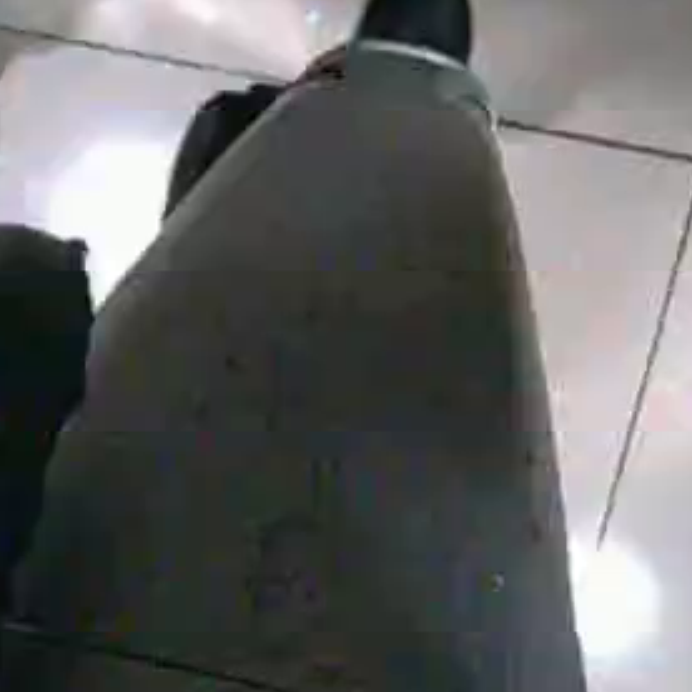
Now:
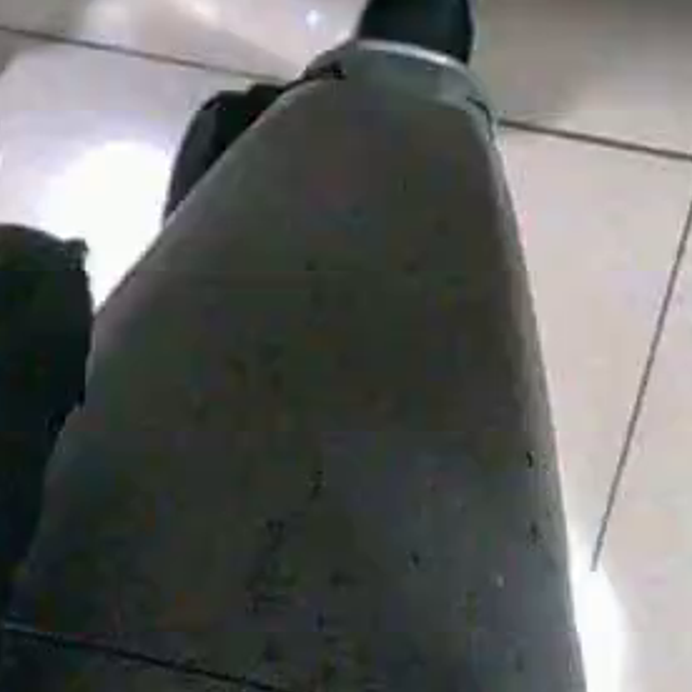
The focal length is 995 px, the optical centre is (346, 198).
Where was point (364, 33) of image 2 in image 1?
[365, 33]
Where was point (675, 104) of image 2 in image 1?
[676, 104]
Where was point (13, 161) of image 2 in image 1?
[13, 161]
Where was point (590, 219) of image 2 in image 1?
[591, 219]
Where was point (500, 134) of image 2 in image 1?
[500, 133]
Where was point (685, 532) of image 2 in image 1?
[686, 532]
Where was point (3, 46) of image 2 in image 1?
[4, 46]
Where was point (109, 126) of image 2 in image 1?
[109, 127]
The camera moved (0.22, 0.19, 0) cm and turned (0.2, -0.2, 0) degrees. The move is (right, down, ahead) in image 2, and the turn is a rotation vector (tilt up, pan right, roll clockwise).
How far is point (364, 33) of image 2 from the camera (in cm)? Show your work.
Same point in image 1: (365, 33)
Lens distortion: small
With the camera's turn undone = (365, 33) rotated by (-0.2, 0.2, 0) degrees = (368, 37)
Shift in x = 368 − 364 = 4 px, too small to triangulate
Depth by eye ≈ 52.1 cm
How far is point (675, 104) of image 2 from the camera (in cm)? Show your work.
Same point in image 1: (676, 104)
Lens distortion: small
With the camera's turn undone = (676, 104) rotated by (-0.2, 0.2, 0) degrees = (680, 107)
Shift in x = 680 − 675 = 5 px, too small to triangulate
Depth by eye ≈ 52.5 cm
